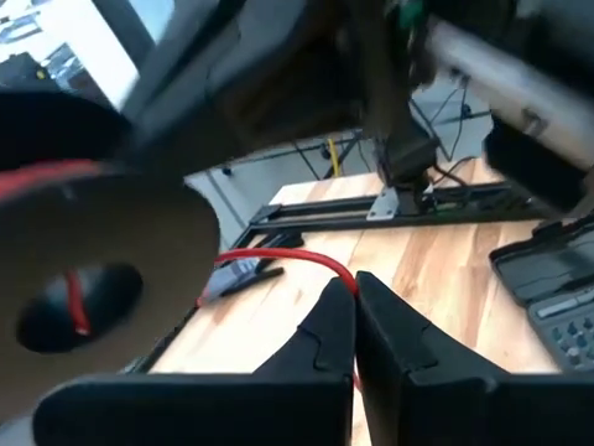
Q1. Give me the range from the camera to the spot at (433,248). (in centimeters)
A1. 58.3

Q2. farther from camera: the spot at (240,276) or the spot at (207,93)?
A2. spot at (240,276)

Q3. From where this photo was taken, how far away is the spot at (159,296) in centimeters?
A3. 9.6

Q4. Which is closer to the camera if you compare the spot at (243,86) and the spot at (42,228)?
A4. spot at (42,228)

Q5. what depth is the spot at (173,62) at
(in centimeters)
A5. 10.0

Q6. Can you estimate how far the spot at (243,86) is from the spot at (207,93) in centimeters?
A6. 0.8

